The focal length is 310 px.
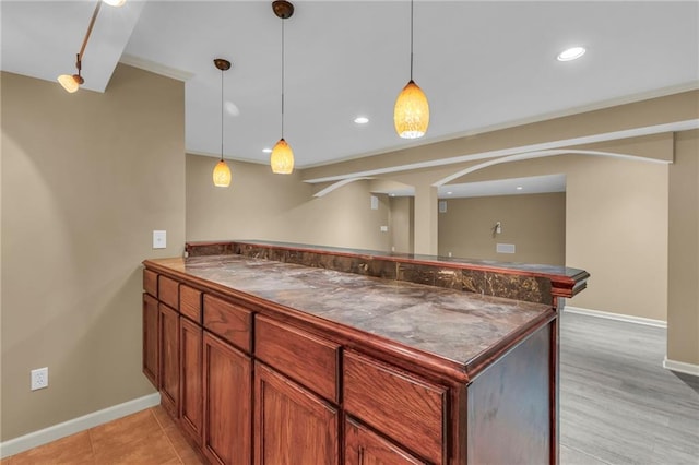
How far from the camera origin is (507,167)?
16.7 feet

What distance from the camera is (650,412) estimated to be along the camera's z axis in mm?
2330

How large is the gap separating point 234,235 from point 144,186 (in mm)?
3159

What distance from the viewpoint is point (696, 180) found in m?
2.86

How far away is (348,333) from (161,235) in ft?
6.93

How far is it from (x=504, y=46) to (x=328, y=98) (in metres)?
1.48

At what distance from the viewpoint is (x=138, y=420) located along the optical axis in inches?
84.7

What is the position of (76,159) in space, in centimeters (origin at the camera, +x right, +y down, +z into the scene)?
(-180, -48, 206)

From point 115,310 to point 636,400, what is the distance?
4.04m

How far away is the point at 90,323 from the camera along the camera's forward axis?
2.12 metres

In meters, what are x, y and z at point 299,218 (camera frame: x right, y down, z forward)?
(-1.01, -0.28, 6.34)

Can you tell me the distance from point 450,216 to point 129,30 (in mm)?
7831

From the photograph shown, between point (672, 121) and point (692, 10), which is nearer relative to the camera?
point (692, 10)

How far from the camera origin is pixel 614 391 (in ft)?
8.65

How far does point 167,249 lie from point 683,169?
183 inches

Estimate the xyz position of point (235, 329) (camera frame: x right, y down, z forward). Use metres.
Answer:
(-0.49, 0.42, 1.35)

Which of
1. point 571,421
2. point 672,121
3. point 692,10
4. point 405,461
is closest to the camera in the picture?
point 405,461

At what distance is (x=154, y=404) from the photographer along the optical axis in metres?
2.34

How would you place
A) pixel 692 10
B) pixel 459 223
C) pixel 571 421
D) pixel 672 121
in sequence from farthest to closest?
pixel 459 223 → pixel 672 121 → pixel 571 421 → pixel 692 10

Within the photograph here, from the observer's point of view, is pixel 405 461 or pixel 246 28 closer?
pixel 405 461

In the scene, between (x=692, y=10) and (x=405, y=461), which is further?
(x=692, y=10)

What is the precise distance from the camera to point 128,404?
7.30 ft

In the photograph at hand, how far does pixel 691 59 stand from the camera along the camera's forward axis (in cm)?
218
